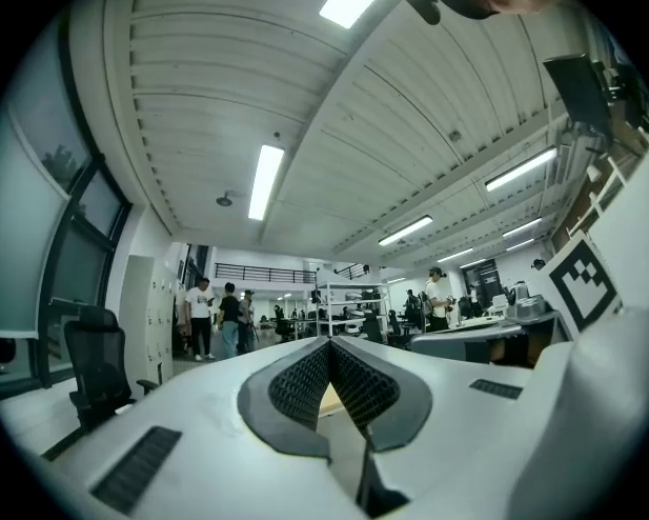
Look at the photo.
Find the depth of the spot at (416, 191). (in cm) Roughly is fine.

212 centimetres

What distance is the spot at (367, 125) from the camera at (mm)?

1237 millimetres

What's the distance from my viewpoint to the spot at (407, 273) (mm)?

5378 millimetres

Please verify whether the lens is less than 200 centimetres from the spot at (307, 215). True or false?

false

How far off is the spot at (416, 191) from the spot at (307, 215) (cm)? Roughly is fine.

179 centimetres

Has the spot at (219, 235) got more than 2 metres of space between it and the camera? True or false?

true

